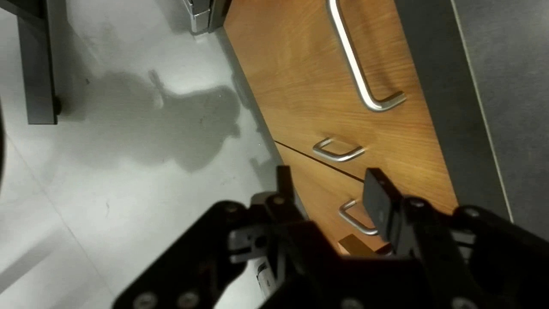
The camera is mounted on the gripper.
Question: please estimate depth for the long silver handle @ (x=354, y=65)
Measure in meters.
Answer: ~0.234m.

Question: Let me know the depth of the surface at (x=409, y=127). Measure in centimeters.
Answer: ~28.2cm.

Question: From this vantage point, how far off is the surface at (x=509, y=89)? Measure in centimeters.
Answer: ~15.4cm.

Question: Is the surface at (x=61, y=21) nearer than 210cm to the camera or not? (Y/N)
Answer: Y.

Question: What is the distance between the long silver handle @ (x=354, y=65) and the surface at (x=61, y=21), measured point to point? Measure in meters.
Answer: ~0.918m.

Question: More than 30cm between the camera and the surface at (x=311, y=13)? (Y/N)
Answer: Y.

